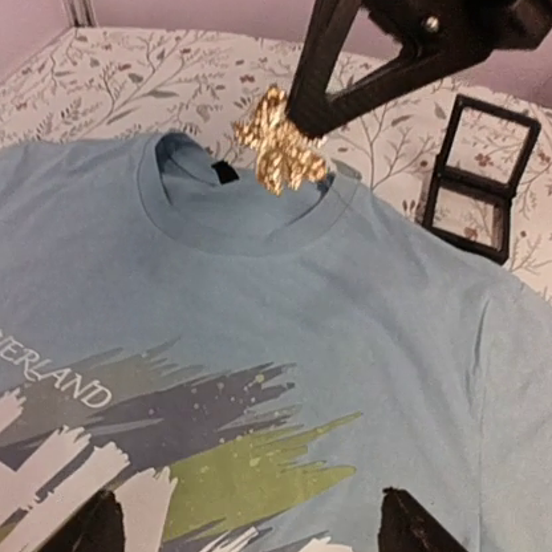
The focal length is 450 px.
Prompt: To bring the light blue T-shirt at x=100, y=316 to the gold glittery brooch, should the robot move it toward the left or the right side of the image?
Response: right

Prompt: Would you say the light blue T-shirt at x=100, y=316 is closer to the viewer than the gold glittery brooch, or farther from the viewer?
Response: farther

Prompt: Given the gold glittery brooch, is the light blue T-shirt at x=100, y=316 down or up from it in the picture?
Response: down

